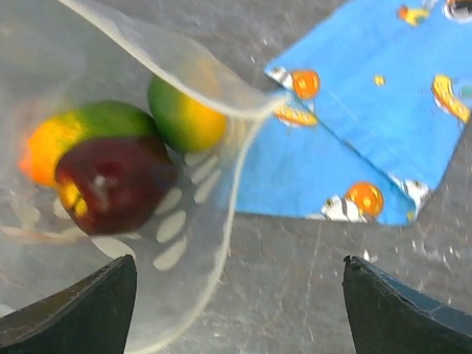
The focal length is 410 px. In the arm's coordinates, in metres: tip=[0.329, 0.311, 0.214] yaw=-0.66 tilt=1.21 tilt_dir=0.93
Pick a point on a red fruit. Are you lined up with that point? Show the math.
Red fruit: at (114, 180)
Where the gripper would land, going straight down: (250, 311)
Gap right in the picture ~ -0.092 m
Gap up in the picture ~ 0.081 m
Picture right, in the arm's axes = (cos(yaw), sin(yaw)) = (cos(-0.66), sin(-0.66)) = (0.790, -0.613)
Picture up, in the arm's axes = (-sin(yaw), cos(yaw)) = (0.613, 0.790)
Move = gap right * picture right + gap up * picture up = -0.092 * (0.790, -0.613) + 0.081 * (0.613, 0.790) = (-0.023, 0.120) m
Target = tip + move = (0.329, 0.311) + (-0.023, 0.120) = (0.306, 0.431) m
Length of the move = sqrt((-0.023)**2 + 0.120**2) = 0.122 m
Lined up (within 0.02 m)? 0.122 >= 0.02, so no
